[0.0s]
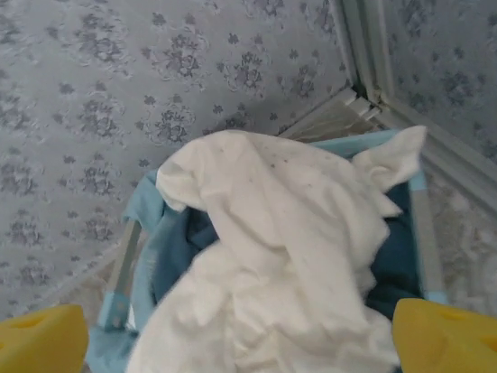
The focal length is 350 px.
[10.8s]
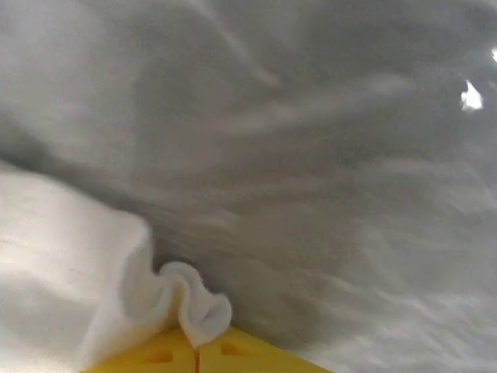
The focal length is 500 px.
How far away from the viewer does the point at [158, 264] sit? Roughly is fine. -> 9 centimeters
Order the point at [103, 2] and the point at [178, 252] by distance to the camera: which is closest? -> The point at [103, 2]
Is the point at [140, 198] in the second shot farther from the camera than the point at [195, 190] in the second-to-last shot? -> No
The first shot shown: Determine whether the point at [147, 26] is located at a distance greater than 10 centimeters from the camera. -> Yes
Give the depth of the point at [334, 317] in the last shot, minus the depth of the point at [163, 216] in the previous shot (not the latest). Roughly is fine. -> -30 centimeters
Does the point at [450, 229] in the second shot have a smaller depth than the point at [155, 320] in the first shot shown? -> Yes
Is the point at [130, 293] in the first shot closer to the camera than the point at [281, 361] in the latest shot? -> No
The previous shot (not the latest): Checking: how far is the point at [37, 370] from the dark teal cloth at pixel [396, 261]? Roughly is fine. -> 26 centimeters
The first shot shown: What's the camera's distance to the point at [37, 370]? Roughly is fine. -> 7 centimeters
